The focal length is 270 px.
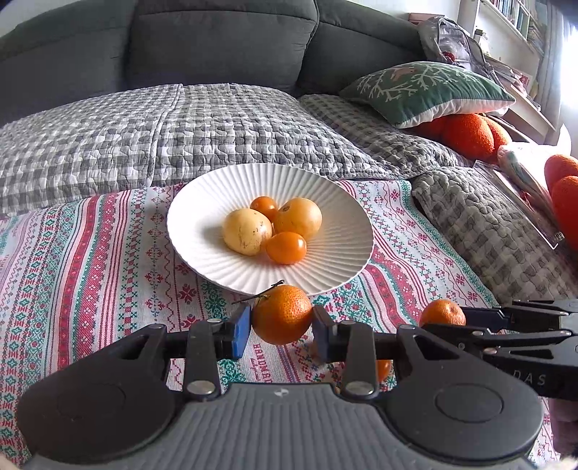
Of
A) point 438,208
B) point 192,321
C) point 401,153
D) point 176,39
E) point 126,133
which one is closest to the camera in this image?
point 192,321

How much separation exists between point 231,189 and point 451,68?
0.603 meters

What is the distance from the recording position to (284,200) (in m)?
0.326

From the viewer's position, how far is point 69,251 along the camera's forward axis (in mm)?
233

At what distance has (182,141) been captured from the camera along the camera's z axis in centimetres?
34.6

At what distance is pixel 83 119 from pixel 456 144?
79.8cm

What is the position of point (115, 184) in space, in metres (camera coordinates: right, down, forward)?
(-0.224, -0.085, 0.308)

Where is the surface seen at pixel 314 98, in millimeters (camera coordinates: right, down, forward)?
(101, -450, 725)

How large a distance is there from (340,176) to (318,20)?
0.694 m

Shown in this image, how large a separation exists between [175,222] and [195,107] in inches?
14.41

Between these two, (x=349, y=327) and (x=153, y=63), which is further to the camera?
(x=153, y=63)

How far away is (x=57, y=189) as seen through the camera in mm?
274

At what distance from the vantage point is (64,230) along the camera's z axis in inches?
10.09

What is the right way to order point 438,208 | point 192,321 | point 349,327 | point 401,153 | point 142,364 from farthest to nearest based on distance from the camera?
point 401,153 → point 438,208 → point 192,321 → point 349,327 → point 142,364

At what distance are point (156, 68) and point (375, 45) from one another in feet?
2.412

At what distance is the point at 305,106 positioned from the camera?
0.718 metres

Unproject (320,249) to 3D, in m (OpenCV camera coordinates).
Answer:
(0.041, 0.002, 0.276)

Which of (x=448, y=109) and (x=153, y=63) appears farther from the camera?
(x=153, y=63)

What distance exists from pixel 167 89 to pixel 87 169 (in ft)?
1.461

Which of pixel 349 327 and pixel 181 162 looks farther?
pixel 181 162

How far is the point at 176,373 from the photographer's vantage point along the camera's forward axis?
176mm

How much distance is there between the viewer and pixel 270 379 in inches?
7.36

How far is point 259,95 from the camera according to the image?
629 millimetres
